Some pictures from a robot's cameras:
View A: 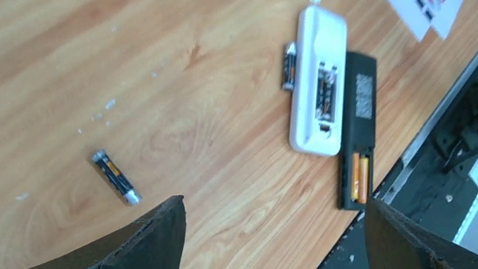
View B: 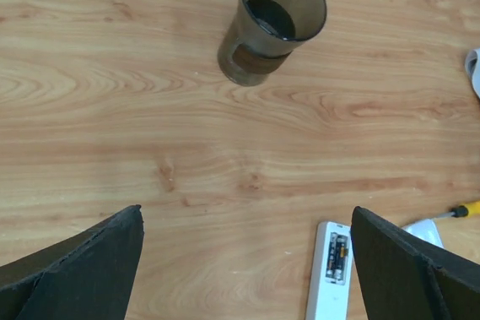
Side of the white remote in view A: right.
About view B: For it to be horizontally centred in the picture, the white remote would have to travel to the left.
